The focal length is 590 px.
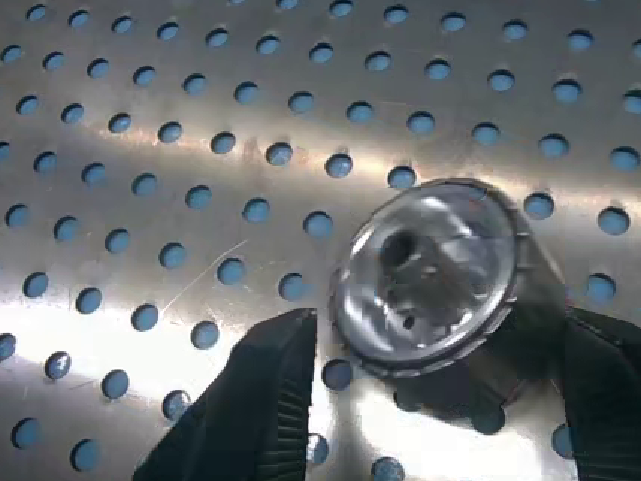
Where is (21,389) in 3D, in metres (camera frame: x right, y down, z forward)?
(-0.067, 0.034, 0.137)

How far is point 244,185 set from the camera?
0.147 m

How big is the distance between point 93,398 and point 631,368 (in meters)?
0.109

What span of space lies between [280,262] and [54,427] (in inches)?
2.37

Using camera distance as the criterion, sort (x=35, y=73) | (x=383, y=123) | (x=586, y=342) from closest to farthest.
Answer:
(x=586, y=342) < (x=383, y=123) < (x=35, y=73)

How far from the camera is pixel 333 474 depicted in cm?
11.2

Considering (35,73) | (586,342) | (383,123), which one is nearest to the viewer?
(586,342)

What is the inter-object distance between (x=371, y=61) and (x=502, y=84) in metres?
0.034

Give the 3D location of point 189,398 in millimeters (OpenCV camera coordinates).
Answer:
(-28, 34, 127)

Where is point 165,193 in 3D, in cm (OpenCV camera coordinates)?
(-3.8, -1.1, 15.1)

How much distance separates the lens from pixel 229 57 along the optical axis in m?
0.166

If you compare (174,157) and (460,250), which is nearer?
(460,250)

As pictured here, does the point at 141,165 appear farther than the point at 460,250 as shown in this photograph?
Yes

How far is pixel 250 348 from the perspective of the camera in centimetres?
8.7

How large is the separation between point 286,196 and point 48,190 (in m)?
0.064

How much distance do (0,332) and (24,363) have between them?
0.037 feet

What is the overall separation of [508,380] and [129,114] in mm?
121

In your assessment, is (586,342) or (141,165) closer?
(586,342)

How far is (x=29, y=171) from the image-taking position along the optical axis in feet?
0.537

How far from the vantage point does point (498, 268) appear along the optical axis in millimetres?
93

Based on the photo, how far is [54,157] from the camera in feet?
0.538

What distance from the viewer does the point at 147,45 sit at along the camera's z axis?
17.5cm

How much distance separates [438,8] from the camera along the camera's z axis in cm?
15.7
